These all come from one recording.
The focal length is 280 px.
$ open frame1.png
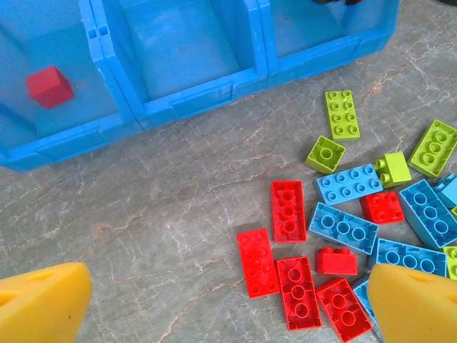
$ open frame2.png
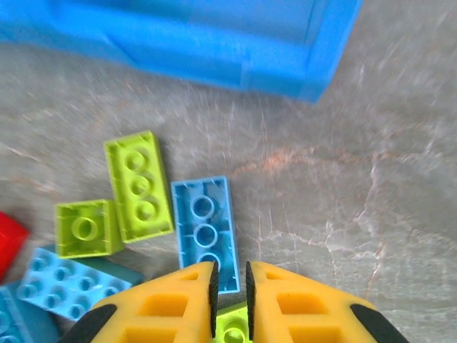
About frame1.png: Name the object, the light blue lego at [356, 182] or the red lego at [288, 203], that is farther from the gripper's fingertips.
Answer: The light blue lego
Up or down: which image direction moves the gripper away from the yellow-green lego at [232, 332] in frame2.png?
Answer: Up
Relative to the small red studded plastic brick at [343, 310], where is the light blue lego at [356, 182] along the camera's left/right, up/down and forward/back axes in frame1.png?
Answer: Right 29 mm, up 119 mm, forward 38 mm
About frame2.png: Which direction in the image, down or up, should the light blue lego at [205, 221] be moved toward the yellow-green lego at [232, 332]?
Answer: Down
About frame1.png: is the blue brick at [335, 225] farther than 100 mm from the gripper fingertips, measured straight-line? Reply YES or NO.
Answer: YES
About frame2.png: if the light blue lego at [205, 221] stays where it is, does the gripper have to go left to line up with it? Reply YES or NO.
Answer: YES
